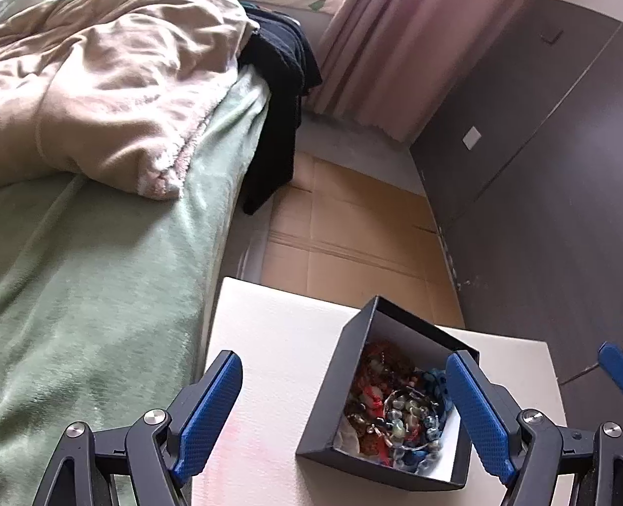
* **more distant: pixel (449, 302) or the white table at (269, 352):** pixel (449, 302)
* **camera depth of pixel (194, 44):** 39.5 cm
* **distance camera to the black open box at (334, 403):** 16.9 cm
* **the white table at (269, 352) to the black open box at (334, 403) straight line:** 7.1 cm
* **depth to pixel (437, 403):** 20.8 cm
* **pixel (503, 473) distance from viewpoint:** 5.3 cm
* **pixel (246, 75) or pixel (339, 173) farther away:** pixel (339, 173)
